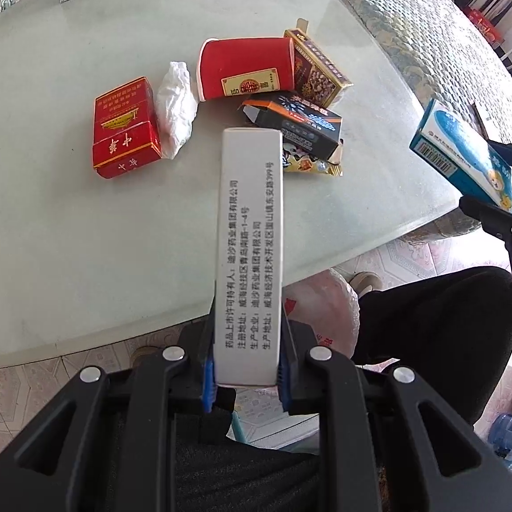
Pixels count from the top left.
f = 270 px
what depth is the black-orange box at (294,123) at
The camera sees the black-orange box at (294,123) at a depth of 21.7 centimeters.
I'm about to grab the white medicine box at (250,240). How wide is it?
The white medicine box at (250,240) measures 1.9 centimeters across.
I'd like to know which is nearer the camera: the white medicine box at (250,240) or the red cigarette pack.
When the white medicine box at (250,240) and the red cigarette pack are compared by distance to the camera, the closer is the white medicine box.
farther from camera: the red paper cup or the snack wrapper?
As for the red paper cup and the snack wrapper, the farther away is the snack wrapper.
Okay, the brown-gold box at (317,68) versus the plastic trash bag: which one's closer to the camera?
Of the two, the brown-gold box at (317,68) and the plastic trash bag, the one nearest the camera is the brown-gold box.
